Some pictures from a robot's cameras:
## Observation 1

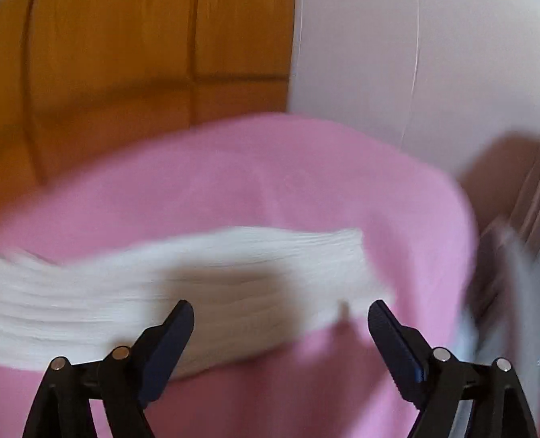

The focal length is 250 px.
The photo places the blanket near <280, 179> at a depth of 11.6 inches.
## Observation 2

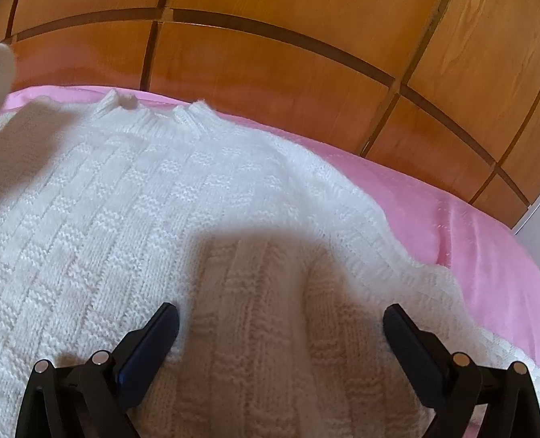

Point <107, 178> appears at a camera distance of 5.1 inches.
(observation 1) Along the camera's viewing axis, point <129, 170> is 11.9 inches out.
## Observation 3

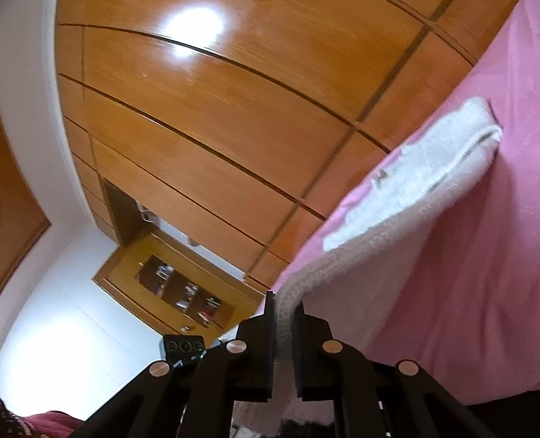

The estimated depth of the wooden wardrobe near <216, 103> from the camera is 28.2 inches.
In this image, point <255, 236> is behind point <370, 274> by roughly 37.1 inches.
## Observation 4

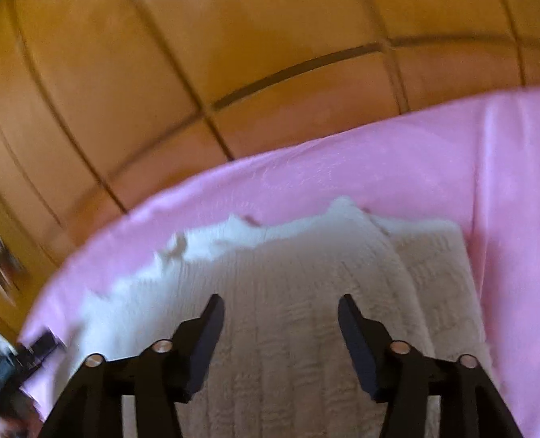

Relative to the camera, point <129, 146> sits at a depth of 19.2 inches.
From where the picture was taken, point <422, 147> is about 11.1 inches away.
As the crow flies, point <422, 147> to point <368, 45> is 8.4 inches.
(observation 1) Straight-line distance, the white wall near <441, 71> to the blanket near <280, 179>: 26.6 inches.
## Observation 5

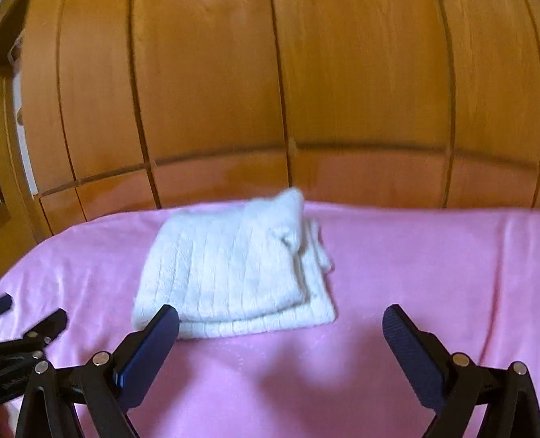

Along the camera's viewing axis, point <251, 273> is 10.7 inches out.
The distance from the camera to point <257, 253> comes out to 11.7 inches.
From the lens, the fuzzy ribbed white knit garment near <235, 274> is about 10.8 inches away.
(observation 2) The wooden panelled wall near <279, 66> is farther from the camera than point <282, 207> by 6.4 inches.
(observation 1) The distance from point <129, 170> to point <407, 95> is 30.2 inches.
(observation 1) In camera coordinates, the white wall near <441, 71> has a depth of 20.2 inches.
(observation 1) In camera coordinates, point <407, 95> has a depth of 24.4 inches.
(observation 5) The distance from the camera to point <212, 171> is 21.3 inches.
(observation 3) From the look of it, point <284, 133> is 27.6 inches from the camera.
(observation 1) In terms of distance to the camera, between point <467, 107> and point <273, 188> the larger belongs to point <467, 107>.
